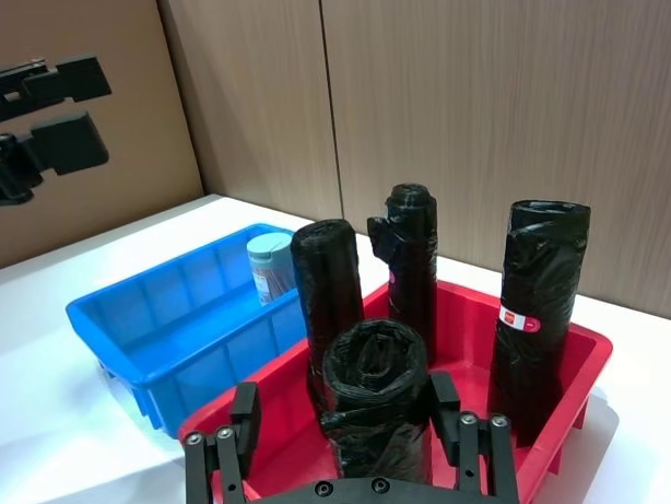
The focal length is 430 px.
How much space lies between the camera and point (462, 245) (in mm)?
543

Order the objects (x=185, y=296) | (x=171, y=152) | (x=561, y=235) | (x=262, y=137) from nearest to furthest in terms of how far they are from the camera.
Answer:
(x=561, y=235), (x=185, y=296), (x=262, y=137), (x=171, y=152)

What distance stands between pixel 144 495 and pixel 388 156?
0.450 meters

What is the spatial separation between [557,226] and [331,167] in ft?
1.426

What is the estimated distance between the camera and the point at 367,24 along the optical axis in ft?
1.677

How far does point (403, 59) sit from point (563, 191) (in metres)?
0.231

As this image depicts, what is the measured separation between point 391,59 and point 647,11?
0.819 ft

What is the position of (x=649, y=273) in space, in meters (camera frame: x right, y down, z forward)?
(0.301, 0.021, 0.410)

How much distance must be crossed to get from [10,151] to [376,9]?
1.507 feet

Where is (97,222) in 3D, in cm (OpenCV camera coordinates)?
(-43.6, -5.4, 78.2)

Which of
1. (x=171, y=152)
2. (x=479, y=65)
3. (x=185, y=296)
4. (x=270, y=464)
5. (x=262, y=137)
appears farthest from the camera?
(x=171, y=152)

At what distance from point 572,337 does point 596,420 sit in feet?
0.240

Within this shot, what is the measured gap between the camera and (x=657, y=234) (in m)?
0.392

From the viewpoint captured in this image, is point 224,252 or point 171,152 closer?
point 224,252

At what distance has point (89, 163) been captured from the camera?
0.156m

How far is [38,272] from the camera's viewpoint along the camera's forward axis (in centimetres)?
66.1

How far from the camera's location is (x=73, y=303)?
411mm

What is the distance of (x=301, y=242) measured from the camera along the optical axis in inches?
10.33

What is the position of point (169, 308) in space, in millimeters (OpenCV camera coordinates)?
(-185, 63, 478)

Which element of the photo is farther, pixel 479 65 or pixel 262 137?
pixel 262 137

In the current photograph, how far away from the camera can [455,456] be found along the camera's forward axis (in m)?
0.132

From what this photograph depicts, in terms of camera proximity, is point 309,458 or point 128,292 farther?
point 128,292

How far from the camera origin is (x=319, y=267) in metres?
0.260
